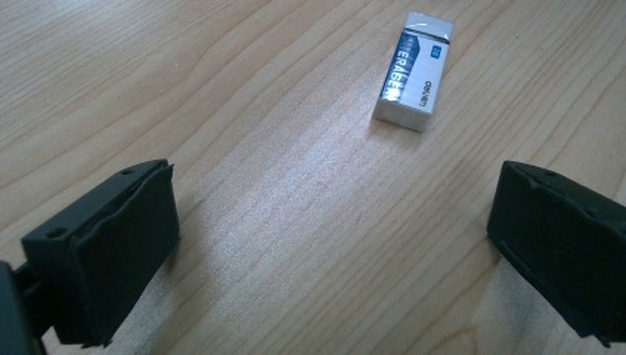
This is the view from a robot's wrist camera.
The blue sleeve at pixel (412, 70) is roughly 1.7 centimetres across.
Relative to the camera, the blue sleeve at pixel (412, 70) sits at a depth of 10.6 centimetres.
